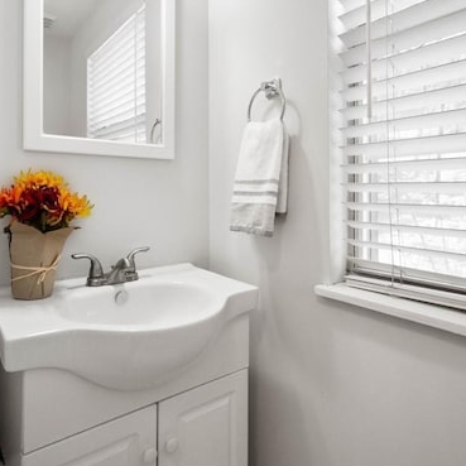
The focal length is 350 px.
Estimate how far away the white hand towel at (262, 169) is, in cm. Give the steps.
Edge pixels: (264, 120), (258, 235)
Physical size ≈ 35.9 cm
Size in pixels = √((264 - 258)² + (235 - 120)²) = 115 px
Depth = focal length · physical size / size in pixels = 350 · 35.9 / 115 = 109.3 cm
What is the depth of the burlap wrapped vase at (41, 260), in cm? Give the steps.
Edge pixels: (20, 222), (20, 300)
Physical size ≈ 20.7 cm
Size in pixels = 300 - 222 = 78 px
Depth = focal length · physical size / size in pixels = 350 · 20.7 / 78 = 92.9 cm
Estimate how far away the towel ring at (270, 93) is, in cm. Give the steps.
Edge pixels: (280, 78), (280, 120)
Physical size ≈ 13.6 cm
Size in pixels = 120 - 78 = 42 px
Depth = focal length · physical size / size in pixels = 350 · 13.6 / 42 = 113.3 cm
